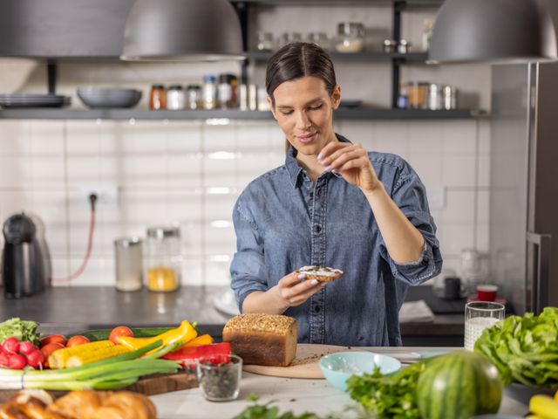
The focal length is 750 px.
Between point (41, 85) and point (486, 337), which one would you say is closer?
point (486, 337)

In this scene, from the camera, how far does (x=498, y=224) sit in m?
3.63

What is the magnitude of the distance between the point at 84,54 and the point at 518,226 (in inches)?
82.7

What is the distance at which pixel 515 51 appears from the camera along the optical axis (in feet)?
7.08

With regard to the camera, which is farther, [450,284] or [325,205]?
[450,284]

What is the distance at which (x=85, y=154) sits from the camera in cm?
380

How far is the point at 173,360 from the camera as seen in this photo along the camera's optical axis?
1.73m

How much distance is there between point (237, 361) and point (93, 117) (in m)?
2.12

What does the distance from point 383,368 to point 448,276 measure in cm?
203

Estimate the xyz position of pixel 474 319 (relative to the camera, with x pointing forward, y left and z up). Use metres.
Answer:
(1.87, -0.49, -0.28)

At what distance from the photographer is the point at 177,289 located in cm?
377

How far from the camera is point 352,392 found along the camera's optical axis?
1.46 meters

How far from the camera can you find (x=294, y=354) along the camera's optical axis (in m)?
1.87

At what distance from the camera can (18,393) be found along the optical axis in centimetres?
154

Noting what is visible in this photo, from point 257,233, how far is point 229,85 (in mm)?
1505

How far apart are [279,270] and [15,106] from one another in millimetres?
1915

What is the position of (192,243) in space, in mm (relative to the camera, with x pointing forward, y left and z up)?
(3848, 447, -173)

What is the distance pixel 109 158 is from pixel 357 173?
2.27 m

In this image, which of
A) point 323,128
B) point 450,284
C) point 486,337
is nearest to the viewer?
point 486,337

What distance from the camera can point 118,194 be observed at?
3823 mm

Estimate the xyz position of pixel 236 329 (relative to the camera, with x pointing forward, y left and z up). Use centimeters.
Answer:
(184, 10, -30)

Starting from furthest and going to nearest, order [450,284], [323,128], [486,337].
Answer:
1. [450,284]
2. [323,128]
3. [486,337]

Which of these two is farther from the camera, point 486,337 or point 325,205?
point 325,205
